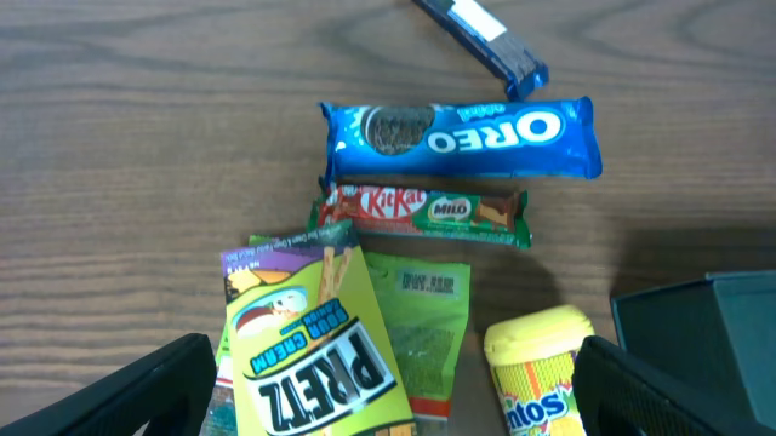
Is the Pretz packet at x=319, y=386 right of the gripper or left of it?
left
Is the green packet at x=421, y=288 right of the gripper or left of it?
right
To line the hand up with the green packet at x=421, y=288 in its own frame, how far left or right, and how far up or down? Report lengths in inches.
right 0.7 / down 3.0
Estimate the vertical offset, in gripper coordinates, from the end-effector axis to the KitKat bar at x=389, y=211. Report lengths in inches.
down 1.2
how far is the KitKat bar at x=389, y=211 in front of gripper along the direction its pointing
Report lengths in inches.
5.9
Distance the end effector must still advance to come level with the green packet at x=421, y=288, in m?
0.130
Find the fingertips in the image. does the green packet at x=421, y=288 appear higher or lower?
Higher
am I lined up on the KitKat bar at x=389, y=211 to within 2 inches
Yes
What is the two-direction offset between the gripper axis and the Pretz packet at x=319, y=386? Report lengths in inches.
left 1.3 / down 3.3
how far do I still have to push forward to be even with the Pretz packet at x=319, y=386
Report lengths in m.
0.063
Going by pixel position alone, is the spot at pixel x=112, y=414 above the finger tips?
No
